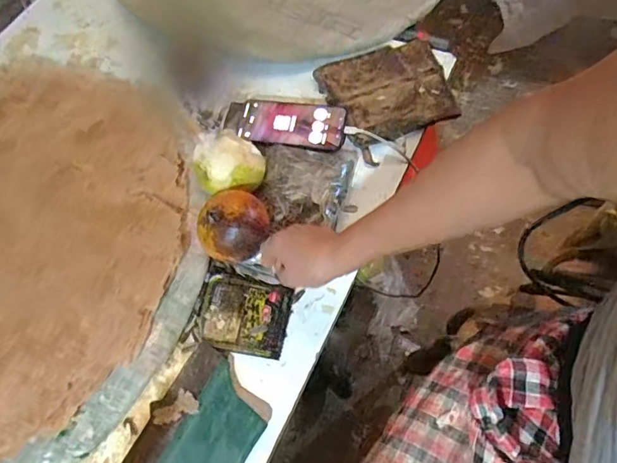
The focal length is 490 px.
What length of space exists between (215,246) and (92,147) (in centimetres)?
28.4

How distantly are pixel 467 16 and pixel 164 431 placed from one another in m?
1.69

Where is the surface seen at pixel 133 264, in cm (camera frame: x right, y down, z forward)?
(-22.6, 4.2, 62.7)

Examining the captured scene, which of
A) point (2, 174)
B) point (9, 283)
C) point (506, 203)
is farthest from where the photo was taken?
point (2, 174)

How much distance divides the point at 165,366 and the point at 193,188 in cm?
23.8

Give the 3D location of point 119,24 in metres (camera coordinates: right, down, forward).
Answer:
(-0.344, -0.375, 0.884)

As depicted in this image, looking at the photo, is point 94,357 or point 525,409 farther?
point 94,357

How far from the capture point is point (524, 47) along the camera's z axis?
157.6 centimetres

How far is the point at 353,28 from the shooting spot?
2.653 feet

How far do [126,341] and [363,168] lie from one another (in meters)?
0.39

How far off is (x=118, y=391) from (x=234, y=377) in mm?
133

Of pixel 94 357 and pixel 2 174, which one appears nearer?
pixel 94 357

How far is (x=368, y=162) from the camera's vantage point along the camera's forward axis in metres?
0.70

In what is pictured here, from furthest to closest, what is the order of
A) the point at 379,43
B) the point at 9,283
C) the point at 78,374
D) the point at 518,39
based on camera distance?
1. the point at 518,39
2. the point at 379,43
3. the point at 9,283
4. the point at 78,374

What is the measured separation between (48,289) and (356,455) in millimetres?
822

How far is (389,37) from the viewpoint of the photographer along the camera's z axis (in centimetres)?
81.6

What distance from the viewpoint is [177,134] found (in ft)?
2.36

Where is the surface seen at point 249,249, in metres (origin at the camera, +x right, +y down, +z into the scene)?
(-0.072, 0.022, 0.591)

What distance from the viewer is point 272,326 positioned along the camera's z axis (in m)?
0.59

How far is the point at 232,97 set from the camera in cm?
78.5

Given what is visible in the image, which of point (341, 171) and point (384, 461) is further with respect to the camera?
point (341, 171)

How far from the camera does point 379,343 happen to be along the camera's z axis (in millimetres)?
1255

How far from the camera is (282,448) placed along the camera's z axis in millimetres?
1120
